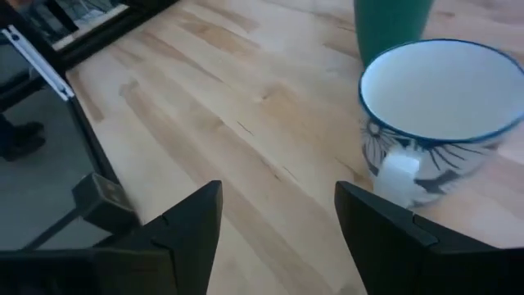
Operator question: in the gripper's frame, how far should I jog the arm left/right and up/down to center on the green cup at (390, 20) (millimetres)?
right by 110 mm, up by 81 mm
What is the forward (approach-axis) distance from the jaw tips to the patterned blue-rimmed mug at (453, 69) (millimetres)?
54 mm
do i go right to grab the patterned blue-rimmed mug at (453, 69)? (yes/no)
yes
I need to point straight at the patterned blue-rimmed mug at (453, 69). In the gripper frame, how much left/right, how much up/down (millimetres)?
right by 95 mm, up by 45 mm
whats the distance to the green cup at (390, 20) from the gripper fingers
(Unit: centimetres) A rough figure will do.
22 cm
